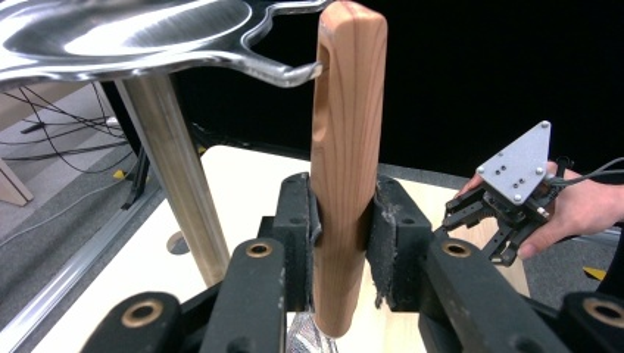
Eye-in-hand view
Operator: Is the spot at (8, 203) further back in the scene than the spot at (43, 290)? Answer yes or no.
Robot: yes
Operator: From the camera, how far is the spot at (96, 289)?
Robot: about 452mm
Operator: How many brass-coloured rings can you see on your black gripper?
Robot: Four rings
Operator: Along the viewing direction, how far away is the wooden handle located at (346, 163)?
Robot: about 86mm
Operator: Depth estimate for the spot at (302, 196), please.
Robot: about 93mm
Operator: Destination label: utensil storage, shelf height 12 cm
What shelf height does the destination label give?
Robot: The label gives a shelf height of 12 cm.
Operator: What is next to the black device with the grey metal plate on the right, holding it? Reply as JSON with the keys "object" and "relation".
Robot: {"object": "human hand", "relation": "next to"}
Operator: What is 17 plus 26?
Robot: It is 43
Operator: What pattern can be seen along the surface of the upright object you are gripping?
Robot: It has lines of wood grain running along its length.
